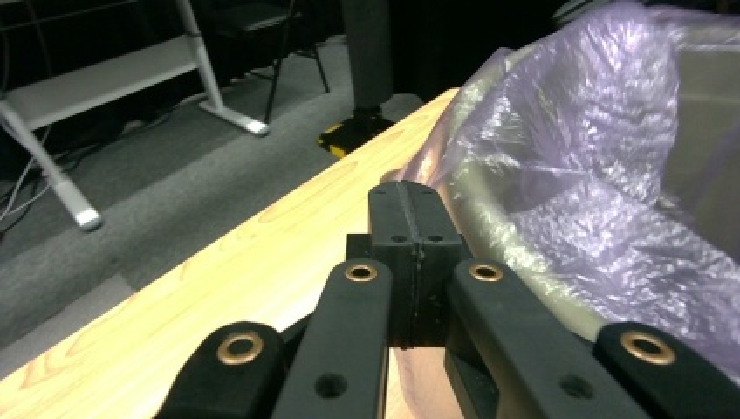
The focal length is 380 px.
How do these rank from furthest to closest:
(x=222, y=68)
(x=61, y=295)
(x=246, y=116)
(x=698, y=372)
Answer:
1. (x=222, y=68)
2. (x=246, y=116)
3. (x=61, y=295)
4. (x=698, y=372)

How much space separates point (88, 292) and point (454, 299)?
4.581 ft

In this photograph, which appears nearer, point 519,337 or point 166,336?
point 519,337

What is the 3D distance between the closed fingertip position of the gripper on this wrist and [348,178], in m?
0.328

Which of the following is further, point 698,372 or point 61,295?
point 61,295

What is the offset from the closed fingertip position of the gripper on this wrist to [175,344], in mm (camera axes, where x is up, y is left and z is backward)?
(-101, 158, -175)

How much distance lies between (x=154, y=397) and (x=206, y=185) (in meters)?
1.364

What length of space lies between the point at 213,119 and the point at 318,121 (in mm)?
535

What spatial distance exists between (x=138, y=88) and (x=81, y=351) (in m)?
1.679

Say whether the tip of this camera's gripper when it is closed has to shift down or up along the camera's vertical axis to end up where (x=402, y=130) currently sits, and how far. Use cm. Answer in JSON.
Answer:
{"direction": "up", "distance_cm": 11.0}

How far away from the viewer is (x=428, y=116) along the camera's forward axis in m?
0.536

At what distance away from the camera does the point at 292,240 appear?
0.366m

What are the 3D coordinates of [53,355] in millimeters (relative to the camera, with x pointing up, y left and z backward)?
(-111, 241, -286)

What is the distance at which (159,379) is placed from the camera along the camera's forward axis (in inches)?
10.49

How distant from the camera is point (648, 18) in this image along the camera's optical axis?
7.24 inches

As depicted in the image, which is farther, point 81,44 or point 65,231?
point 81,44

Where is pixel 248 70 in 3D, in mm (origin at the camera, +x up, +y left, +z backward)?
(816, 711, -2213)

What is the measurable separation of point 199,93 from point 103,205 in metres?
0.880

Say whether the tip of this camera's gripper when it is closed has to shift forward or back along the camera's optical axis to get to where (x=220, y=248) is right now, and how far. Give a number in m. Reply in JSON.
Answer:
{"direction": "forward", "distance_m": 0.249}

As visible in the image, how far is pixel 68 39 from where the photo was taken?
1.490 m

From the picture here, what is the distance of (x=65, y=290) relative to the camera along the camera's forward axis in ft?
3.761

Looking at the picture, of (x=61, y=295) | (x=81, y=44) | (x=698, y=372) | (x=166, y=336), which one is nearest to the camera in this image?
(x=698, y=372)

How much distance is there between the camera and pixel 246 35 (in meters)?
1.611

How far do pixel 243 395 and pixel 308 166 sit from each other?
1.563m

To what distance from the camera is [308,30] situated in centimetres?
206.8

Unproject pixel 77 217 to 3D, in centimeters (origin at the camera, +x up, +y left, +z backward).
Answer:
(-2.7, 104.2, -133.9)

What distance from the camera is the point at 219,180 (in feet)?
4.996
